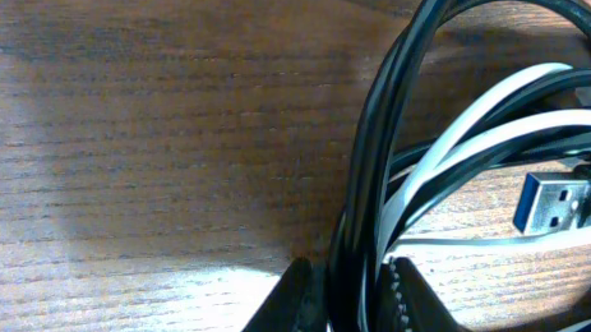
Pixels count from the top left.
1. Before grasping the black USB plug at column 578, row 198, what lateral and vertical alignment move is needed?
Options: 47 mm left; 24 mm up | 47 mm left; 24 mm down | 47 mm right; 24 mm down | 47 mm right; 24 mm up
47 mm right; 24 mm up
